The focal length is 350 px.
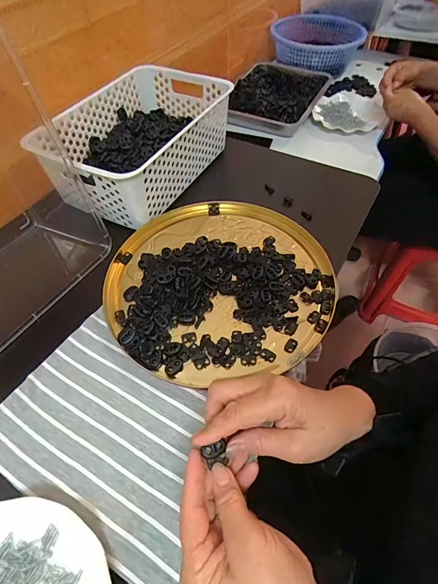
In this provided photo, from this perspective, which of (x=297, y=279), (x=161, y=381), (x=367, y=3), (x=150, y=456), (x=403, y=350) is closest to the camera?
(x=150, y=456)

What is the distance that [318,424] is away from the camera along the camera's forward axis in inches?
10.66

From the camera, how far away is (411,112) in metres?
0.78

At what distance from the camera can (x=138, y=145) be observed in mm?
596

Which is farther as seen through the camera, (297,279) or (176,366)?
(297,279)

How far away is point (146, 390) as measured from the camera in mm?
382

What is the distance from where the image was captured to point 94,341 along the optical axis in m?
0.42

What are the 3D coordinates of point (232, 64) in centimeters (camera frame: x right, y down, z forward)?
(4.3, -71.7, 109.2)

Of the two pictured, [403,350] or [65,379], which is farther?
[403,350]

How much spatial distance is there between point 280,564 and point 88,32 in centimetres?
73.2

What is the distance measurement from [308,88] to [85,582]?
1168 mm

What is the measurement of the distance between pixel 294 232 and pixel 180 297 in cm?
20.3

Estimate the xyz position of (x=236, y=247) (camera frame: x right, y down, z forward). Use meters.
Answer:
(0.025, -0.064, 0.497)

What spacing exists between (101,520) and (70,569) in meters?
0.04

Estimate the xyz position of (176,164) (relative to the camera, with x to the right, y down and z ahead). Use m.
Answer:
(-0.065, -0.197, 0.535)

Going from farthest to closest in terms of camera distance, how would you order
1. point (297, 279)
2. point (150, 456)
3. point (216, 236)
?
point (216, 236) → point (297, 279) → point (150, 456)

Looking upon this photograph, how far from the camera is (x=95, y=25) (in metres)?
0.56

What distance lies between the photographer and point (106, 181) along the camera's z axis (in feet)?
1.54

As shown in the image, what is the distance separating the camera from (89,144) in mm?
600

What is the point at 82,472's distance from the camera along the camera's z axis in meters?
0.33

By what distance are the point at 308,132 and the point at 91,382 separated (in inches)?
31.19
